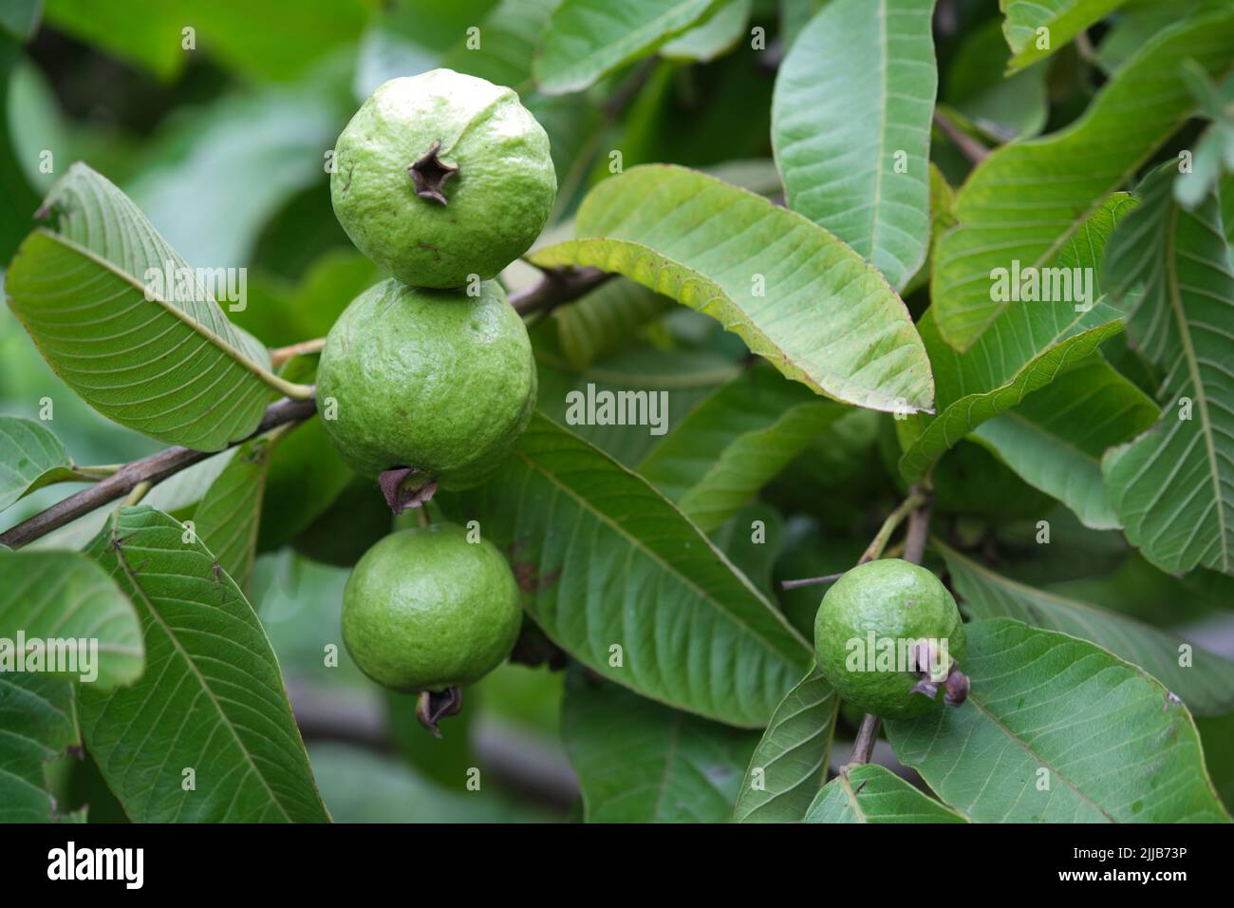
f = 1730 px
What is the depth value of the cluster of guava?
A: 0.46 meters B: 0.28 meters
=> A
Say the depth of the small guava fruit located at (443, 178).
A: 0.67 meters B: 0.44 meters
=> B
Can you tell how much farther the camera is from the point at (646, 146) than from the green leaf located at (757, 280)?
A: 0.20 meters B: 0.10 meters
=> A
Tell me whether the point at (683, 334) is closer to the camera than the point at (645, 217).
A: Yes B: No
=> B
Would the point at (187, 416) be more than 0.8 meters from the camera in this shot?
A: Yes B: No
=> B
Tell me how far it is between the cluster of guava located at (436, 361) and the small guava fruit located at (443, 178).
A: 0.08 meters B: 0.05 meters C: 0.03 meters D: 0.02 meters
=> B
